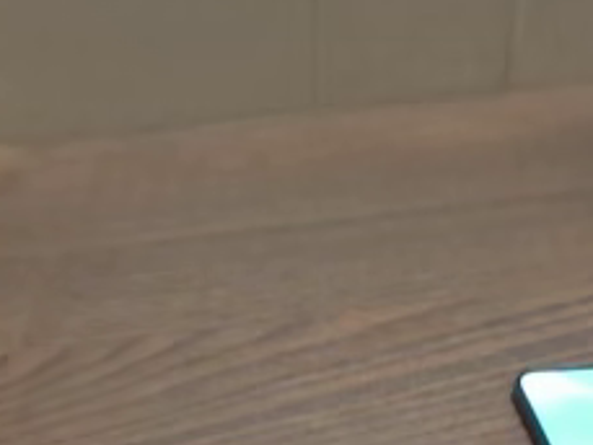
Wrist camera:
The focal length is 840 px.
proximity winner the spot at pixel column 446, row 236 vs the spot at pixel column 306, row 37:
spot at pixel column 446, row 236
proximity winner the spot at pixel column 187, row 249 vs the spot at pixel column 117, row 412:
spot at pixel column 117, row 412
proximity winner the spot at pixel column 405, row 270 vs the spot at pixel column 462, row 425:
spot at pixel column 462, row 425
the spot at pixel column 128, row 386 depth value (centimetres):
36.3
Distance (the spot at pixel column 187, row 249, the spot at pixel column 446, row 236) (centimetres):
14.1
